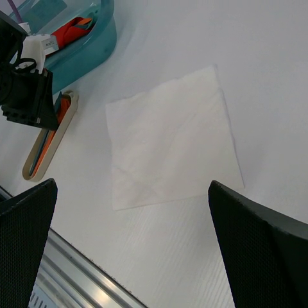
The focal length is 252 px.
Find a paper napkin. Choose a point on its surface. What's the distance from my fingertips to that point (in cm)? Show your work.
Where the fingertips would meet: at (131, 184), depth ~ 14.9 cm
Paper napkin: at (174, 144), depth ~ 38.6 cm
Forward = object depth - fingertip depth = 38.6 - 14.9 = 23.7 cm
Right of the fingertips ~ 6.1 cm
Down from the fingertips ~ -3.2 cm
Total distance = sqrt(forward**2 + right**2 + down**2) = sqrt(23.7**2 + 6.1**2 + (-3.2)**2) = 24.7 cm
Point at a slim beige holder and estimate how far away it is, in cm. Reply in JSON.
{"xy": [38, 165], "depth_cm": 50.2}
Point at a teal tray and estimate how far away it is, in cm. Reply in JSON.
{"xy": [93, 48], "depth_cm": 46.4}
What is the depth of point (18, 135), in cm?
58.5
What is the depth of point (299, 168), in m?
0.298
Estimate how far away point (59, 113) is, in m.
0.514
